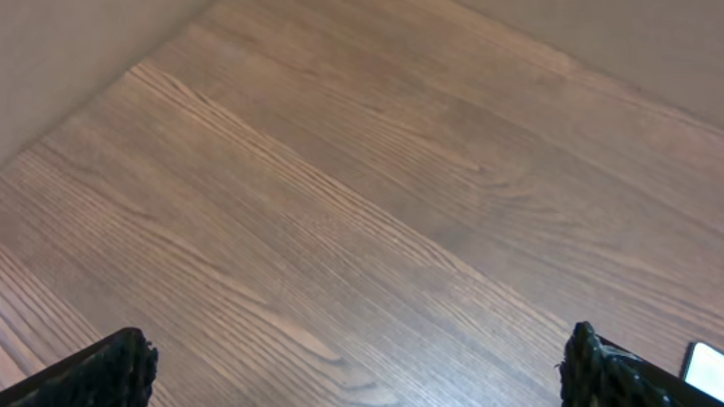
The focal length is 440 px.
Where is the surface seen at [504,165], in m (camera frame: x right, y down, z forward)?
(0.179, -0.047, 0.549)

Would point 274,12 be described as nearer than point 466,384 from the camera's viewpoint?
No

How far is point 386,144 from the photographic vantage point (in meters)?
0.56

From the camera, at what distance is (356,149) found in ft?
1.81

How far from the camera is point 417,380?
433 millimetres

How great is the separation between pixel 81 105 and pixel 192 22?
19.8 cm

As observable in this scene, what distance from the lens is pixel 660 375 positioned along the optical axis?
0.236 ft

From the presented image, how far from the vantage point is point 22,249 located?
477 millimetres

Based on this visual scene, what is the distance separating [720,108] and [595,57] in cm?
17.2

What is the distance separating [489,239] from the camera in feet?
1.65

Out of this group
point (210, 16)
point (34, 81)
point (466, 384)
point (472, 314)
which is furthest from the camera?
point (210, 16)

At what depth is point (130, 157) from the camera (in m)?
0.53

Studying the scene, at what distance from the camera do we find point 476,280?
48.1 centimetres

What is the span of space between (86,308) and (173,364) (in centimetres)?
11.4

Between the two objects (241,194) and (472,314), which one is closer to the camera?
(472,314)

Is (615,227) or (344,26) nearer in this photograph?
(615,227)

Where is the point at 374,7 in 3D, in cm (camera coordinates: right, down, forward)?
(1.8, -30.4, 67.1)

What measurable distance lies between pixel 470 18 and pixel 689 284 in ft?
1.53

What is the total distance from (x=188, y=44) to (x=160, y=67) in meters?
0.05

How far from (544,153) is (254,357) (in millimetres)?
425

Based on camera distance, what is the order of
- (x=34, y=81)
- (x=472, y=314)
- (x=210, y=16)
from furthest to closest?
(x=210, y=16) > (x=34, y=81) > (x=472, y=314)

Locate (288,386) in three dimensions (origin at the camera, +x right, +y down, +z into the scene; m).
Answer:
(-0.072, 0.178, 0.427)

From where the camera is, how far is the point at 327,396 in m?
0.42
